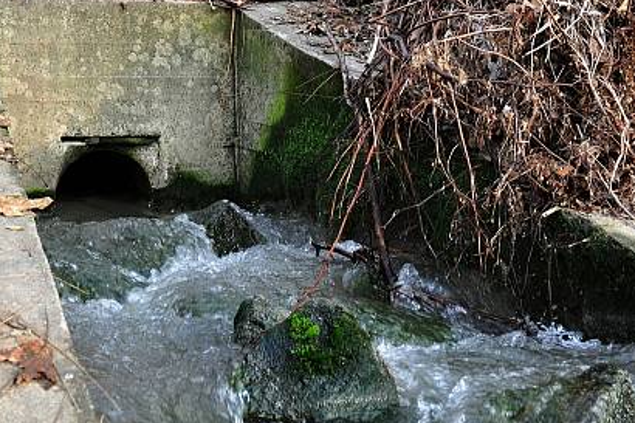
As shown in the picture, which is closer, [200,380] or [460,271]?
[200,380]

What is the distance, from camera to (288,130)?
6644mm

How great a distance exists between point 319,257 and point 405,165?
118cm

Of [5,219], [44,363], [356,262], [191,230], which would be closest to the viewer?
[44,363]

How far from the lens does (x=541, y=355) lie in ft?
13.2

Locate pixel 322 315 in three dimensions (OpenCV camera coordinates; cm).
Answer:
(2, 41, 372)

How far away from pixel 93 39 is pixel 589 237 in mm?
4428

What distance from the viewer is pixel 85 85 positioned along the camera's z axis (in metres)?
7.27

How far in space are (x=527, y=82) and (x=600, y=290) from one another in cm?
95

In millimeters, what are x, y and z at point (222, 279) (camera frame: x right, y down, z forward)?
(-523, 374, 5170)

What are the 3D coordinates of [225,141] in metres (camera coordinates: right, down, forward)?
(-0.75, -0.56, 7.71)

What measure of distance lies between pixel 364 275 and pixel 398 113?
95 centimetres

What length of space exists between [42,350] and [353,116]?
2.93 m

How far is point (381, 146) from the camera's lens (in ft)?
15.6

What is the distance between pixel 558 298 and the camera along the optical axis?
166 inches

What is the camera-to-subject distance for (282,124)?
6753mm

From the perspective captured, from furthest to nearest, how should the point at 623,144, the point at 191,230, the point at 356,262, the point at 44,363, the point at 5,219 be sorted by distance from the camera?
the point at 191,230 → the point at 356,262 → the point at 623,144 → the point at 5,219 → the point at 44,363

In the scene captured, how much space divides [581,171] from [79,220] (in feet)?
14.2

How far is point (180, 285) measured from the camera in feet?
16.6

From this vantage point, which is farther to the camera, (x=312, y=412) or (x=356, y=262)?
(x=356, y=262)

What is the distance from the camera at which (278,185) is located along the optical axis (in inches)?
273

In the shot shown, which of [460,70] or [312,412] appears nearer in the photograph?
[312,412]

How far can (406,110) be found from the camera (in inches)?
172
